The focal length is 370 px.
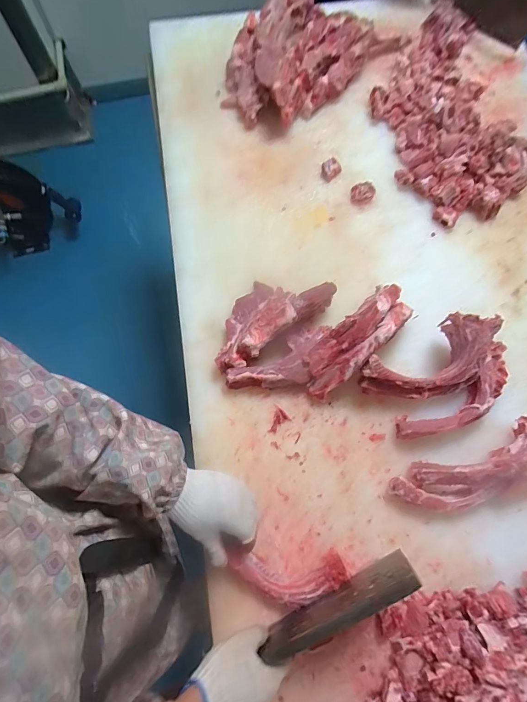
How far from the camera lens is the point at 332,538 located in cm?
54.2

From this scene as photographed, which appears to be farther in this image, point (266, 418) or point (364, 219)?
point (364, 219)

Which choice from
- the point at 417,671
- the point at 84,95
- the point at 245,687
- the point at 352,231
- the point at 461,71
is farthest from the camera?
the point at 84,95

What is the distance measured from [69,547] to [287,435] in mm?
373

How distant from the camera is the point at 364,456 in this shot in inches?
22.95

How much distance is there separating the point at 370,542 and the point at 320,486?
113 mm

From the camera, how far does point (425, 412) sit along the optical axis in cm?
60.1

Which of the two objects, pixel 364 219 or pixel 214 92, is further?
pixel 214 92

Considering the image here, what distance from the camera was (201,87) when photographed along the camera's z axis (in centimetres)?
84.3

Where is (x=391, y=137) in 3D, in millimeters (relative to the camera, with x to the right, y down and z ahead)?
(247, -403, 769)

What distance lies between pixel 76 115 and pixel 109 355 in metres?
1.195

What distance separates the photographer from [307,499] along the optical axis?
1.848 ft

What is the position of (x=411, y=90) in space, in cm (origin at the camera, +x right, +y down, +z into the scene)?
(28.8, -49.4, 78.3)

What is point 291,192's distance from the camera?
2.438 ft

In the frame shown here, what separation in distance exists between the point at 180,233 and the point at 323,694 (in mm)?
783

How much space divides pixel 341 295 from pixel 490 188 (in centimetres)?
33.5

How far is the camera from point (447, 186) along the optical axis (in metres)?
0.711

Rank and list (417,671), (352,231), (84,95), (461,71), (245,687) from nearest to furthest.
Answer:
(245,687) < (417,671) < (352,231) < (461,71) < (84,95)

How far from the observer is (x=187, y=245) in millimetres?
708

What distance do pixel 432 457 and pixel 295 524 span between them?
0.248 metres

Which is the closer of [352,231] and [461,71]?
[352,231]

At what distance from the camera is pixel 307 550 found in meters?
0.536

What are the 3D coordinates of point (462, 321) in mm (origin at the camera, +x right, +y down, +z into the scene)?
(299, -38, 561)
